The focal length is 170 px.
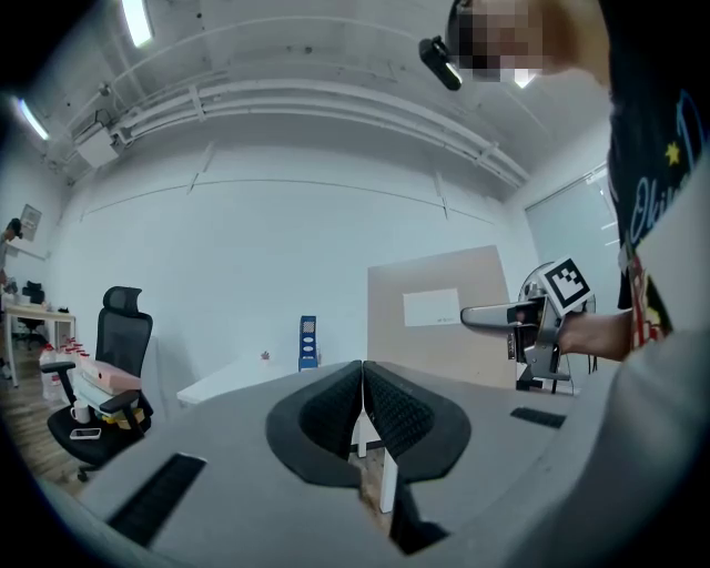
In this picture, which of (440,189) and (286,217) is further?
(440,189)

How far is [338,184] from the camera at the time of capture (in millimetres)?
1335

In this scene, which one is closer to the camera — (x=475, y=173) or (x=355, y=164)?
(x=355, y=164)

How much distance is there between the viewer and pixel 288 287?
1117 mm

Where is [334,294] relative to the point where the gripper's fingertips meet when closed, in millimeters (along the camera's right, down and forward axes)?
(-162, 30, 1069)

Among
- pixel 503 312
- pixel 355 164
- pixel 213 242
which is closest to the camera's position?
pixel 503 312

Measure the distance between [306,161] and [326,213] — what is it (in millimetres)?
615

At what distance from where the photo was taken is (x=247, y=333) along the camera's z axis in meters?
1.003

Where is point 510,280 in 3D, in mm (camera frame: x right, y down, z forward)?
(1859, -32, 1593)

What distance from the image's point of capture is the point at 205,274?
99.1 centimetres

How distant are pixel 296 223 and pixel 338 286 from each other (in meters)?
0.584

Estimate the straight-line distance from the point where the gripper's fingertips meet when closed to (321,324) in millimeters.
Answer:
1069

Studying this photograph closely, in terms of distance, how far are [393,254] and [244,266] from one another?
113.5cm

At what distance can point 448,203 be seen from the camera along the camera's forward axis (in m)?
1.580

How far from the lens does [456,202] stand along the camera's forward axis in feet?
5.311

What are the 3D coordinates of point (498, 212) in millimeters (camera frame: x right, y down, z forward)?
(1970, -975, 1804)

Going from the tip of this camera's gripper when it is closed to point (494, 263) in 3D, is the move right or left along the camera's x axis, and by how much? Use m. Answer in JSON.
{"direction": "right", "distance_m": 0.212}

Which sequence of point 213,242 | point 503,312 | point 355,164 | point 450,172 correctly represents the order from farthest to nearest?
1. point 450,172
2. point 355,164
3. point 213,242
4. point 503,312

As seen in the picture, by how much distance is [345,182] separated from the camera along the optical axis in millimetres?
1353

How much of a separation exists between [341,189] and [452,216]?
1169 millimetres

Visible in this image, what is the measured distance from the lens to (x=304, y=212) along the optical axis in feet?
4.029

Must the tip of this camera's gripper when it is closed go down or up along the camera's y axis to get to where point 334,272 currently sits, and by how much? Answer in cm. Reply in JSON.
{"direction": "up", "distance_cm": 12.9}

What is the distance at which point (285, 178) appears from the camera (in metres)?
1.242

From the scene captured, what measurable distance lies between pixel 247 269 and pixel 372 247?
3.090ft

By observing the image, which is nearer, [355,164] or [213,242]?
[213,242]

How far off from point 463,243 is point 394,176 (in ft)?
3.190

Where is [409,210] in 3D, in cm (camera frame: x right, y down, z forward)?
(50.0, -67.6, 144.8)
